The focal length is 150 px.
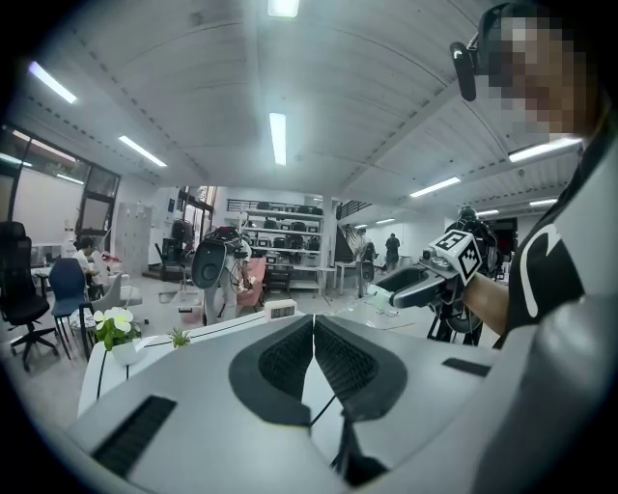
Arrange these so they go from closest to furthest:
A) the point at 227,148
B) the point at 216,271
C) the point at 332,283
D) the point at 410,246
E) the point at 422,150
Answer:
the point at 216,271
the point at 422,150
the point at 227,148
the point at 332,283
the point at 410,246

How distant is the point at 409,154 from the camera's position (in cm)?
207.2

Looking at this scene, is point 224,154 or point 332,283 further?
point 332,283

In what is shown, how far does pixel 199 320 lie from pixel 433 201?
20.299 feet

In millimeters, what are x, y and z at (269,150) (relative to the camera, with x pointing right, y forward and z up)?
(-791, 2457, 1850)

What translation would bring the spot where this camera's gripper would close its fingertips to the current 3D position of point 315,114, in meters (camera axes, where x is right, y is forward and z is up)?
(0.049, 1.485, 1.860)

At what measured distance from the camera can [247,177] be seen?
3.573m

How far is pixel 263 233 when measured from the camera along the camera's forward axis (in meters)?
3.495

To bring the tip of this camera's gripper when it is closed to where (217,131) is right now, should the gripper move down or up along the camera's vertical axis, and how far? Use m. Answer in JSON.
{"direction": "up", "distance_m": 1.962}

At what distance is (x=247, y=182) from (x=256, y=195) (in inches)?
137.07

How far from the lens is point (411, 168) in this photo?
244.8 centimetres

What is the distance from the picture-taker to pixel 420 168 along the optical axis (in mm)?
2364

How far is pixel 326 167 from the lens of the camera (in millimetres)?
3037

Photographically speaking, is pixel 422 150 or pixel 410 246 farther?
pixel 410 246

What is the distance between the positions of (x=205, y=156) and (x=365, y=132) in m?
3.199

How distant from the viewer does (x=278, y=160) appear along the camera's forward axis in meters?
2.262

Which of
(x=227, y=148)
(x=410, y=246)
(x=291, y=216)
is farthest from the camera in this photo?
(x=410, y=246)

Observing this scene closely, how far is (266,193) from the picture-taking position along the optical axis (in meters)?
6.962

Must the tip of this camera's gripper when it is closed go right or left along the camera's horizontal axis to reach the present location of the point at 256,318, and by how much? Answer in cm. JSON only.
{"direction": "left", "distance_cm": 24.5}

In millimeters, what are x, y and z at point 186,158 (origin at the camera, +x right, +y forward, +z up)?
(-2719, 2333, 1919)

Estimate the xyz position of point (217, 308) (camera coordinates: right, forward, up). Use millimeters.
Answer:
(-1027, 1378, -687)

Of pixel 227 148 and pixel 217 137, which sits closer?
pixel 217 137

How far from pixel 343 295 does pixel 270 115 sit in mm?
3634

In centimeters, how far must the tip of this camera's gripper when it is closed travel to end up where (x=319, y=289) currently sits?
360.7

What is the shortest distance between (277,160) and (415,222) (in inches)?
191.80

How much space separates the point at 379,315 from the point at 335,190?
3.363 metres

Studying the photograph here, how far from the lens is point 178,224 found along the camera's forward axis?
4124 mm
